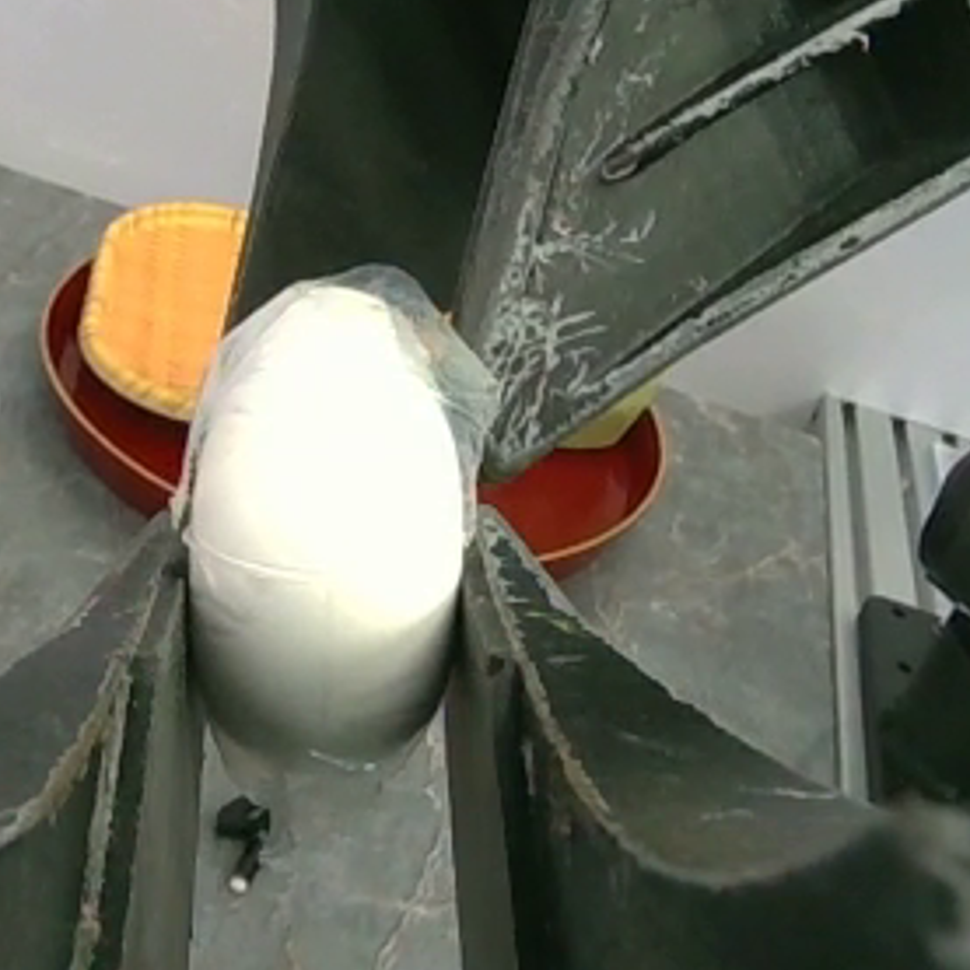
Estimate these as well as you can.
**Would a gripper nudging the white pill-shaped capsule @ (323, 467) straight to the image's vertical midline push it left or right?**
right

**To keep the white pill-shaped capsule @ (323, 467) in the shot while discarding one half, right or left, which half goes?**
right

